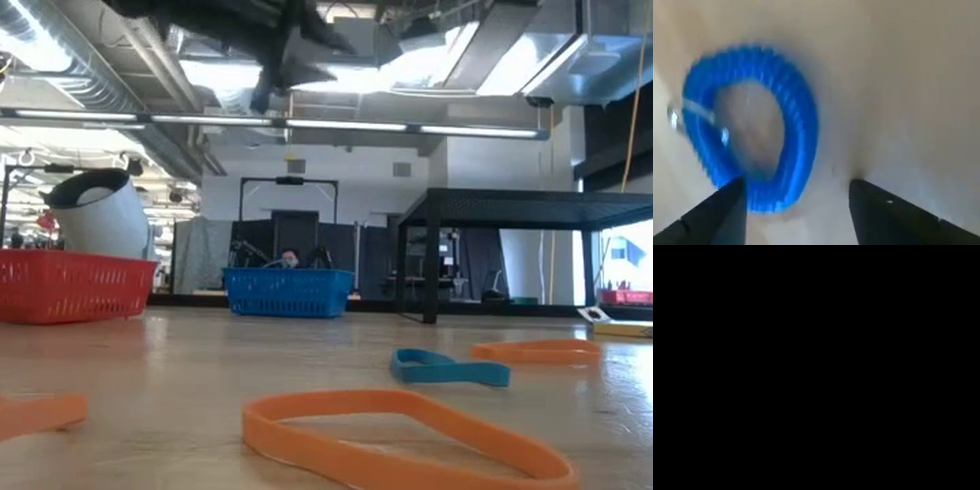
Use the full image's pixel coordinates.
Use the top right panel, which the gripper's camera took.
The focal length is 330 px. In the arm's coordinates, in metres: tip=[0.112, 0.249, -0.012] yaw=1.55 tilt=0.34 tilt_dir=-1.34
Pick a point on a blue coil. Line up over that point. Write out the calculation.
Blue coil: at (756, 124)
Going straight down, the gripper lands at: (805, 191)
Offset right in the picture ~ -0.017 m
Offset up in the picture ~ 0.022 m
Picture right, in the arm's axes = (cos(yaw), sin(yaw)) = (cos(1.55), sin(1.55)) = (0.021, 1.000)
Picture up, in the arm's axes = (-sin(yaw), cos(yaw)) = (-1.000, 0.021)
Move = offset right * picture right + offset up * picture up = -0.017 * (0.021, 1.000) + 0.022 * (-1.000, 0.021) = (-0.022, -0.017) m
Goal = tip + move = (0.112, 0.249) + (-0.022, -0.017) = (0.090, 0.232) m
Length of the move = sqrt((-0.022)**2 + (-0.017)**2) = 0.028 m
Lined up before moving (within 0.02 m)? 0.028 >= 0.02, so no
